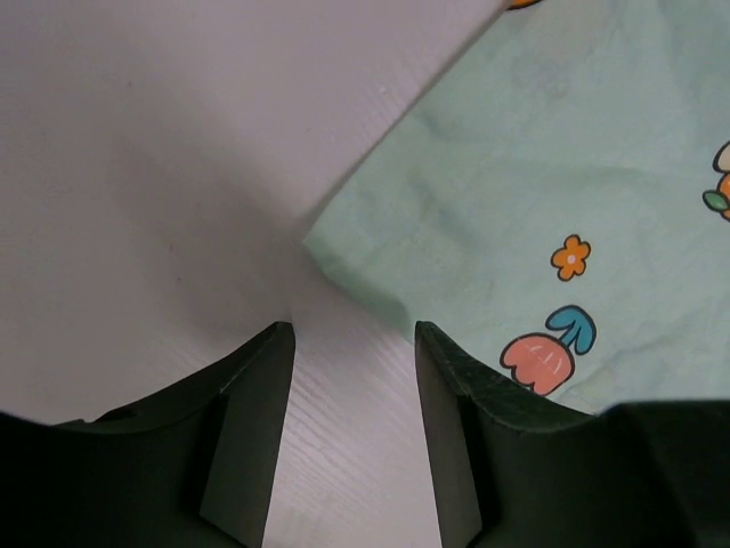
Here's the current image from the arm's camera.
Prompt: Please report the left/right offset of the cloth @ (541, 214) from the gripper.
Response: Right by 0.066 m

Prompt: Is the cloth @ (541, 214) beyond where the jaws end up after a 0.056 m advance along their pointing direction?
Response: No

